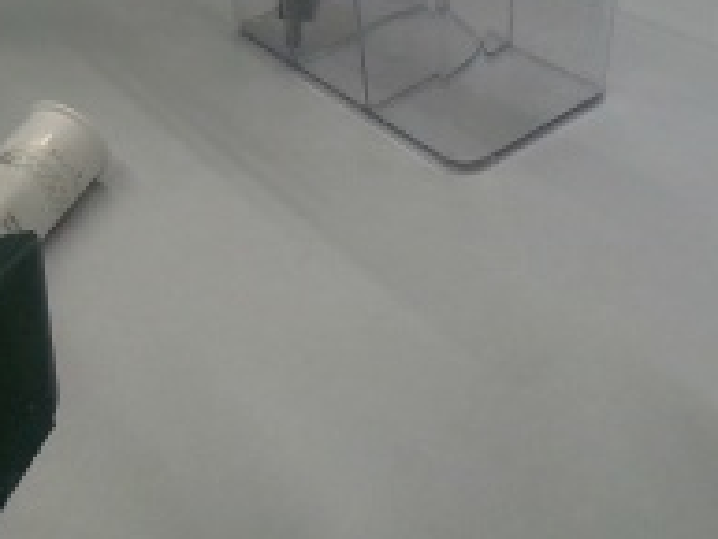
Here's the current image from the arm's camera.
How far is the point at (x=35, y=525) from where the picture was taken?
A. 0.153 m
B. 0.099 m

A

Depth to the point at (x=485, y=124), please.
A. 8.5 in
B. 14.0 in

A

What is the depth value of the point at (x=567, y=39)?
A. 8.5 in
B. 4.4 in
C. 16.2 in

A

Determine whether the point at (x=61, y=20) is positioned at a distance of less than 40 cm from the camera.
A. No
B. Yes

B

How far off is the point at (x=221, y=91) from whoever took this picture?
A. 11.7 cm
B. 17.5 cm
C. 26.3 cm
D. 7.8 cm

C

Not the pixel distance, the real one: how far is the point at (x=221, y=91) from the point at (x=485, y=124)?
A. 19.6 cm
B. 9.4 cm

B

